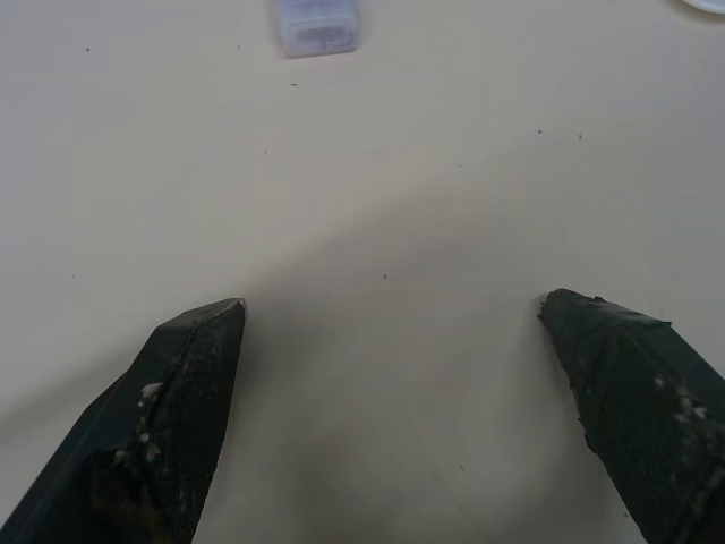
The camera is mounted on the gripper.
lens-to-surface at column 360, row 215 distance (centimetres) = 12.1
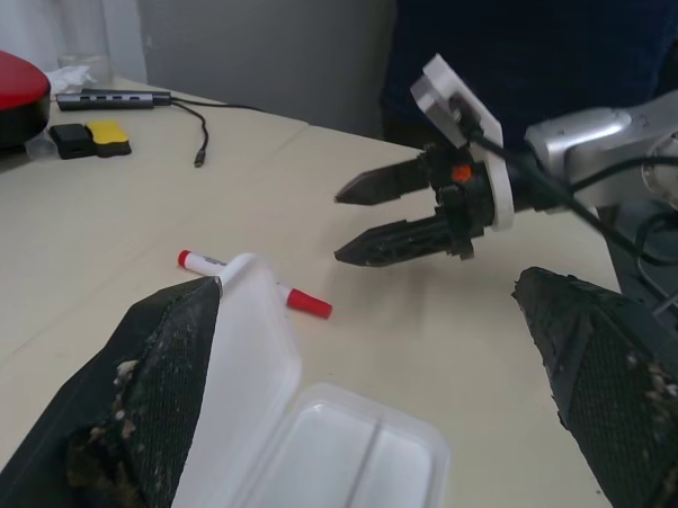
lens-to-surface at column 188, row 235 distance (centimetres) = 38.6
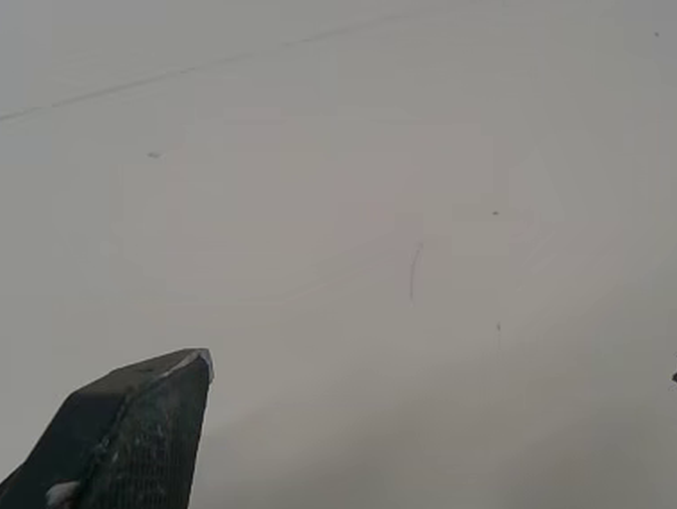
lens-to-surface at column 452, row 452 distance (centimetres) = 14.8
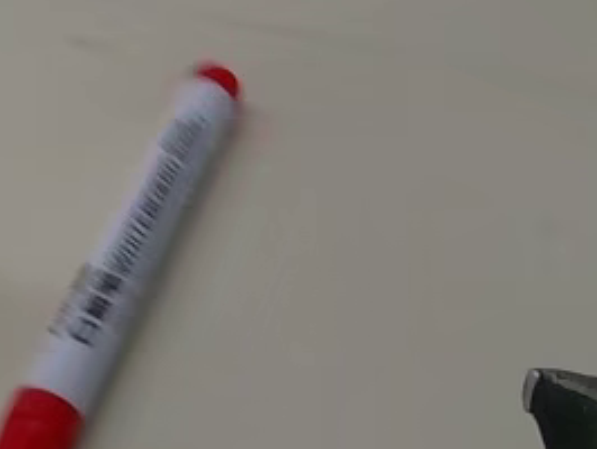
lens-to-surface at column 79, row 423 distance (centimetres) = 15.9
